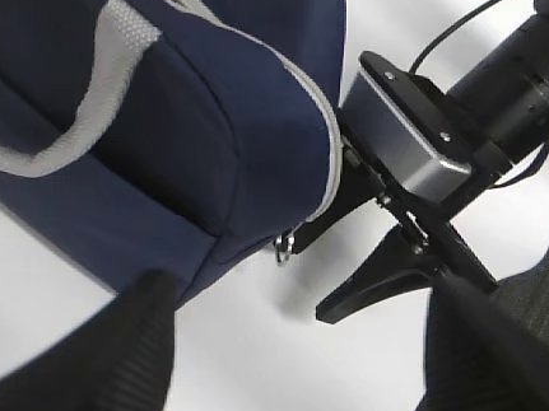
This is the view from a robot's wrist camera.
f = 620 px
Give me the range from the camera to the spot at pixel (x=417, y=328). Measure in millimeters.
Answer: 433
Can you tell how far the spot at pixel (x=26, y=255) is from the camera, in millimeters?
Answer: 385
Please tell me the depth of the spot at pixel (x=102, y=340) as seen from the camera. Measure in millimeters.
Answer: 93
